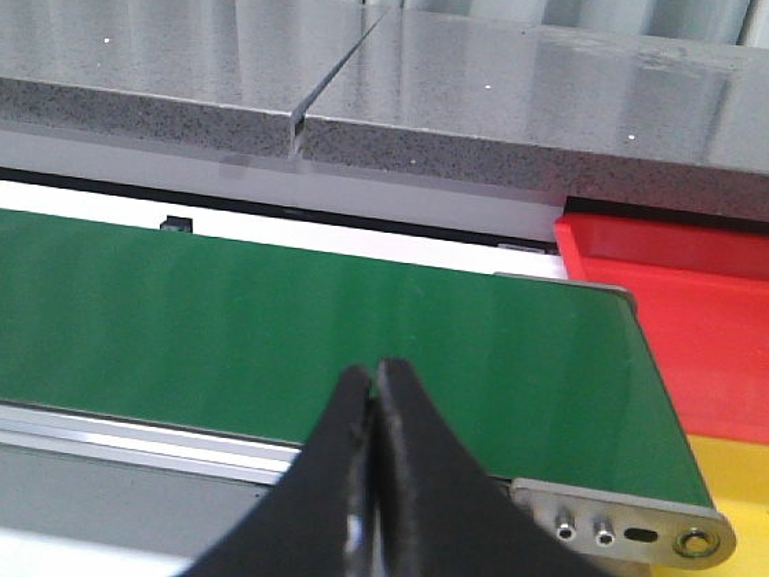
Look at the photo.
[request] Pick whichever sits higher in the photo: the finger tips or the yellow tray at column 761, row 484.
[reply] the finger tips
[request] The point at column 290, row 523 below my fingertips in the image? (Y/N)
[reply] Y
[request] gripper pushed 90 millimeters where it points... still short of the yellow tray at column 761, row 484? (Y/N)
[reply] Y
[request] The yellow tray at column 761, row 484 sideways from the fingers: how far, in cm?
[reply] right: 18.8 centimeters
